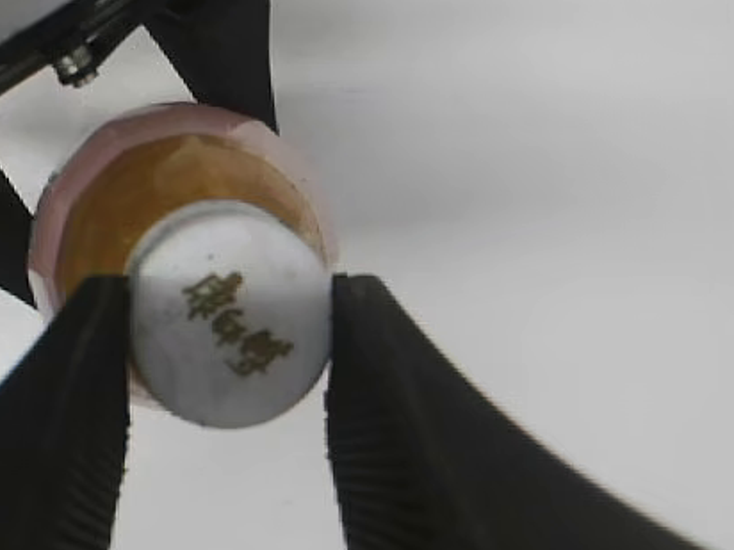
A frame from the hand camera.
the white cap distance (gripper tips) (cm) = 0.7
